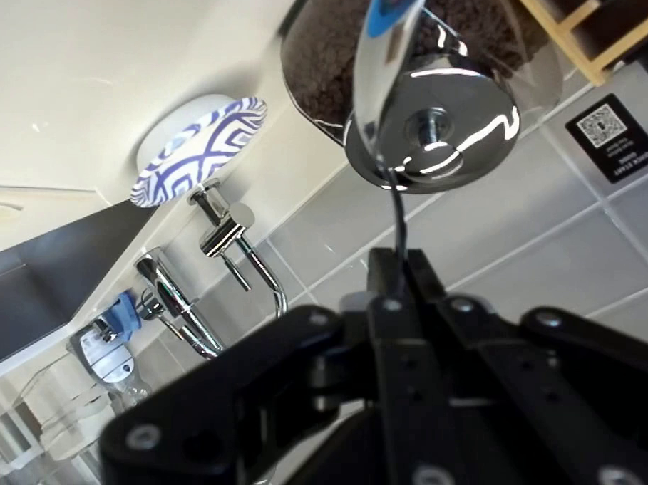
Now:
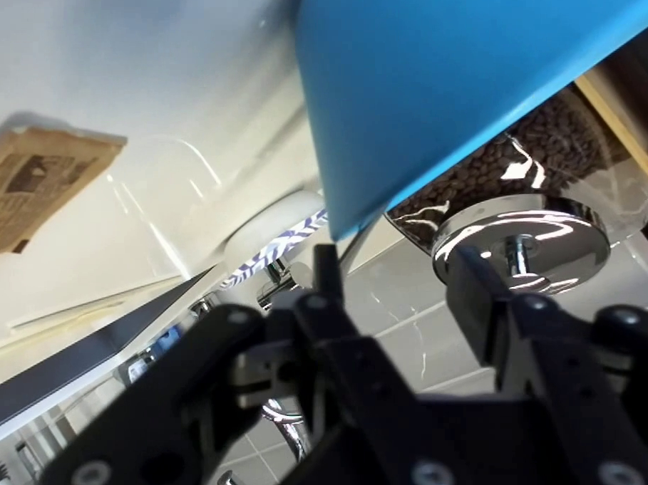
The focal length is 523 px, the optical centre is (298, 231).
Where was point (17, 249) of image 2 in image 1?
out of view
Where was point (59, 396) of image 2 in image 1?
[4, 371]
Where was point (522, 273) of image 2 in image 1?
[432, 145]
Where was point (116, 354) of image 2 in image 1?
[65, 328]
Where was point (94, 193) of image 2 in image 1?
out of view
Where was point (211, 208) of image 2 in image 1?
[86, 68]
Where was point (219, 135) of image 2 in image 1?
out of view
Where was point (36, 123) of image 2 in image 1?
out of view
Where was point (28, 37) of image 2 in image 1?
out of view
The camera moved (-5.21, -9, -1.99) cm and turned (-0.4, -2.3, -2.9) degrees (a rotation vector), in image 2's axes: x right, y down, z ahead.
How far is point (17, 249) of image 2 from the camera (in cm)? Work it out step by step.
Match in image 1: out of view, so can't triangulate
Depth: about 18.6 cm
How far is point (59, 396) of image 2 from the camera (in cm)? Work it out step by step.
Match in image 1: (4, 371)
Lens distortion: small
Without the rotation = (4, 371) rotated by (0.4, 2.3, 2.9) degrees = (25, 350)
Shift in y = 350 - 396 = -46 px
Pixels from centre = 350 - 231 = 119 px
Depth = (focal length * move down - pixels from centre * move ahead) / shift = (523 * (-9) - 119 * (-1.99)) / (-46) = (-4707 - (-236.81)) / (-46) = -4470.19 / (-46) = 97.2 cm
